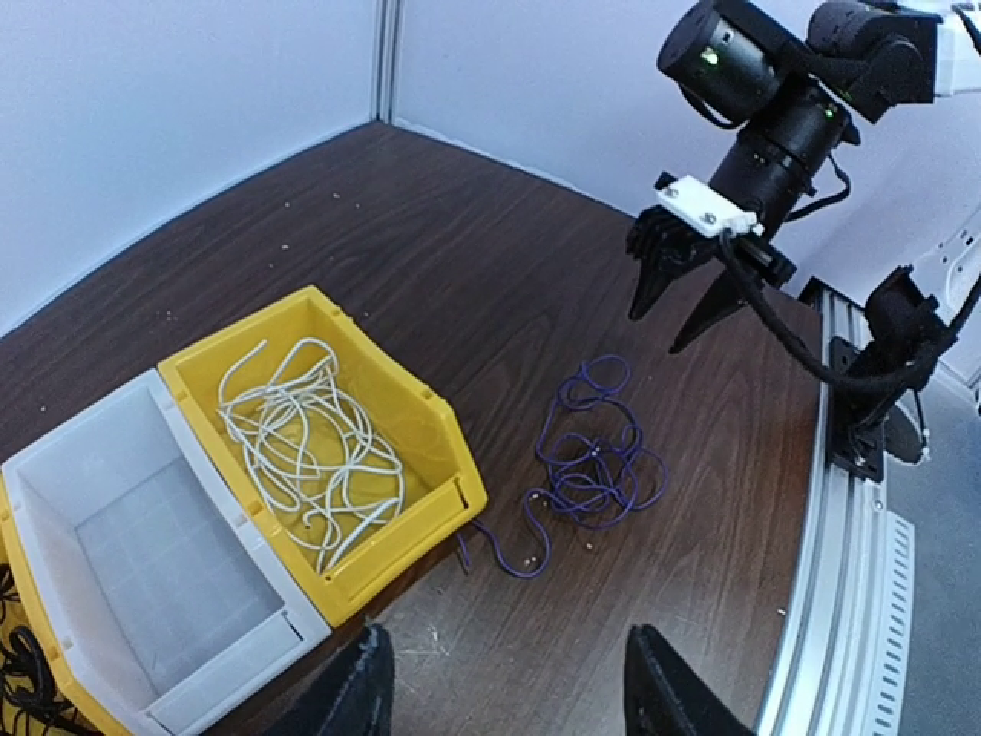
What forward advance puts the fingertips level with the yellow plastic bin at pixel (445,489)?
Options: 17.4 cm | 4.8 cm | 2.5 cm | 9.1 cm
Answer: 17.4 cm
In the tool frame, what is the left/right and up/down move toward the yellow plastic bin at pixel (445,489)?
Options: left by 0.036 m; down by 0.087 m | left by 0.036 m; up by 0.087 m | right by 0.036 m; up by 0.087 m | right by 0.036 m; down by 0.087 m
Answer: left by 0.036 m; down by 0.087 m
